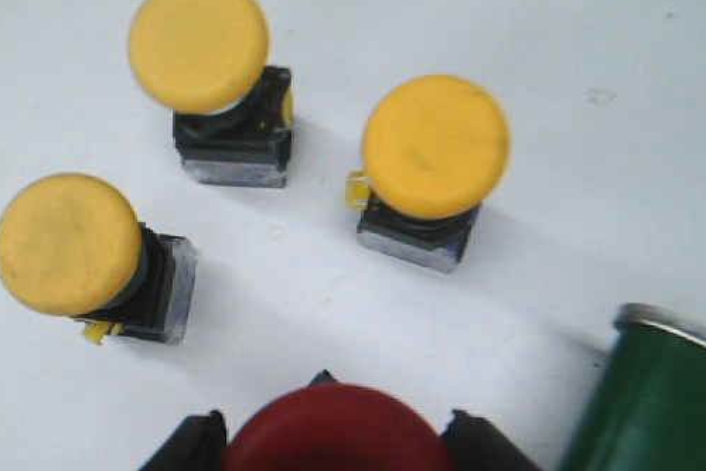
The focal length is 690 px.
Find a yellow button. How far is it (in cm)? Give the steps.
Position in the image: (436, 143)
Opposite edges: (362, 147), (508, 147)
Size in pixels = 508 − 362 = 146 px
Physical size ≈ 3.8 cm
Depth = focal length × physical size ÷ size in pixels = 690 × 3.8 ÷ 146 = 18.0 cm
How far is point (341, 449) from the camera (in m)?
0.11
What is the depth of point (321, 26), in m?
0.27
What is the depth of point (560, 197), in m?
0.25
